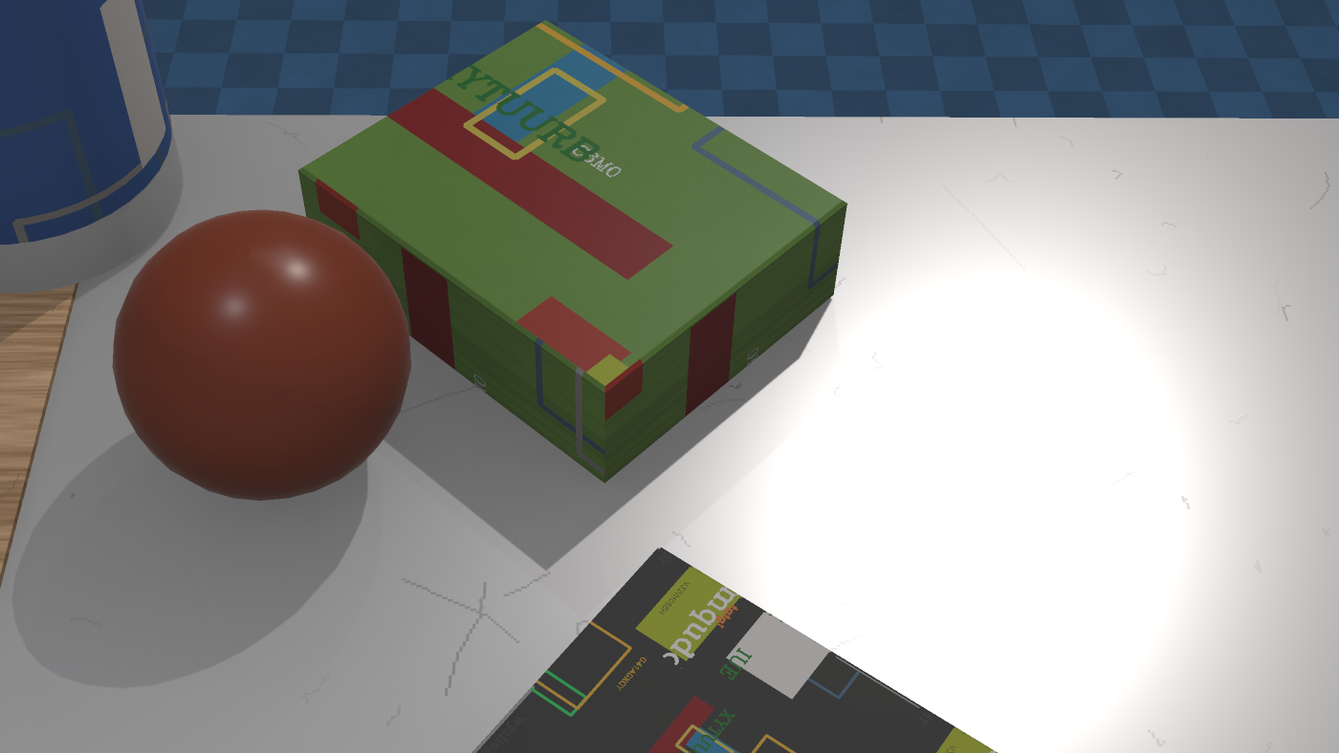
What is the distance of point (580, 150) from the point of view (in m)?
0.372

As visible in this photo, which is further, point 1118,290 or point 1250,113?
point 1250,113

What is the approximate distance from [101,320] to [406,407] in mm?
73

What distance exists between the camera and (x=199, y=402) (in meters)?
0.305

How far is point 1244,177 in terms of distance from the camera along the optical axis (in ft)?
1.375

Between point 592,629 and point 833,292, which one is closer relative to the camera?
point 592,629

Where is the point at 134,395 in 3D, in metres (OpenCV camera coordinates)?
(-0.099, 0.003, 0.312)

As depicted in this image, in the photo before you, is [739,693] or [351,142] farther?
[351,142]

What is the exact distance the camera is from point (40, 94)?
34.2cm

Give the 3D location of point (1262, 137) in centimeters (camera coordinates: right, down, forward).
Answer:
(15.1, -6.1, 43.0)

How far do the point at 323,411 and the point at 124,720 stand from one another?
6.7 centimetres

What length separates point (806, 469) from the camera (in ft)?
1.159

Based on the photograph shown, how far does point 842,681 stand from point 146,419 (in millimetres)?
137

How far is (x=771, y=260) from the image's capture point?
35.2 cm

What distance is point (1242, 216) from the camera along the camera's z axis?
0.410m

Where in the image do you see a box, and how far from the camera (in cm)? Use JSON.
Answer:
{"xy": [581, 241], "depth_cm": 35.3}

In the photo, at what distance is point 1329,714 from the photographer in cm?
31.8

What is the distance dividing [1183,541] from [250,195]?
22.7 centimetres
